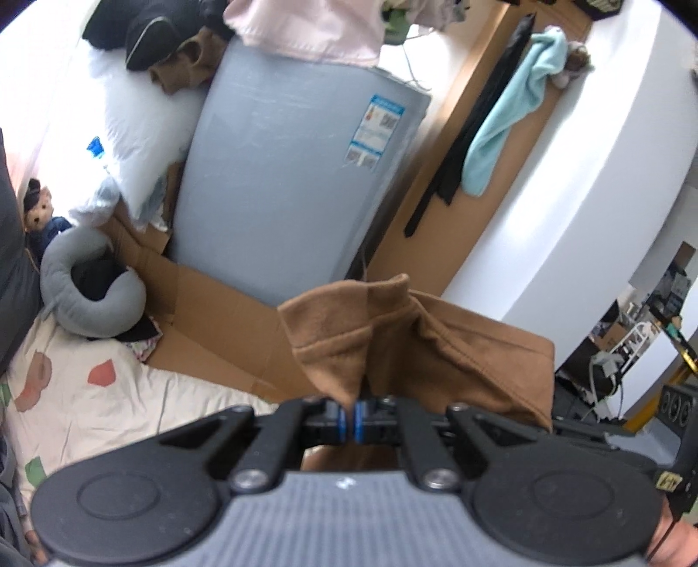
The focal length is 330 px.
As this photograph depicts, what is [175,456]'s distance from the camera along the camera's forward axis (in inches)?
2.43

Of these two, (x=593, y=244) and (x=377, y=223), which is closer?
(x=593, y=244)

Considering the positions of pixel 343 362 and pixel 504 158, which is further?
pixel 504 158

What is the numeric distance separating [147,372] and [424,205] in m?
0.833

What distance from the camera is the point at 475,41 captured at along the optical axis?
2.172ft

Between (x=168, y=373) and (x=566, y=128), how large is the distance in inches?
44.95

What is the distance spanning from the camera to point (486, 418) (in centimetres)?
8.4

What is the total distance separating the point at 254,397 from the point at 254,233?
40.0 cm

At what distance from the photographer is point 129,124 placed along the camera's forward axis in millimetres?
523

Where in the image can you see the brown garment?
(419, 345)

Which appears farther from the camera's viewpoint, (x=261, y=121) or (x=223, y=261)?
(x=223, y=261)

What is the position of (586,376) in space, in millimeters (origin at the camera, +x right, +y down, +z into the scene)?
(761, 238, 780)

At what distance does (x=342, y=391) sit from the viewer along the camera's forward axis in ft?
0.374

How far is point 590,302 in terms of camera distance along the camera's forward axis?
541mm

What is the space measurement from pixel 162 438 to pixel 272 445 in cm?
3.0

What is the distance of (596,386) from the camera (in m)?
0.782

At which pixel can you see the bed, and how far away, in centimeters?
(131, 393), 58.4 centimeters

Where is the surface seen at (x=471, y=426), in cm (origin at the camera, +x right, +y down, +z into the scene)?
(3.5, 3.5, 8.0)

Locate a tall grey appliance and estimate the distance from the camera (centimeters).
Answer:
(297, 175), 63.8 centimeters

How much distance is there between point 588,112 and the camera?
1.524ft
